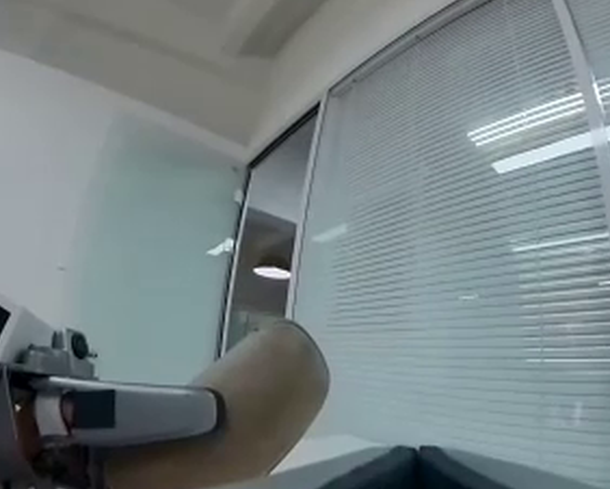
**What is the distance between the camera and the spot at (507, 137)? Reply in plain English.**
In this image, the depth of the spot at (507, 137) is roughly 0.699 m.

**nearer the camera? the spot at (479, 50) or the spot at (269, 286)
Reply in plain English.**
Of the two, the spot at (479, 50) and the spot at (269, 286), the one nearest the camera is the spot at (479, 50).

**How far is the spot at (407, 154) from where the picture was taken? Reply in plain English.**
The depth of the spot at (407, 154) is 1.002 m.

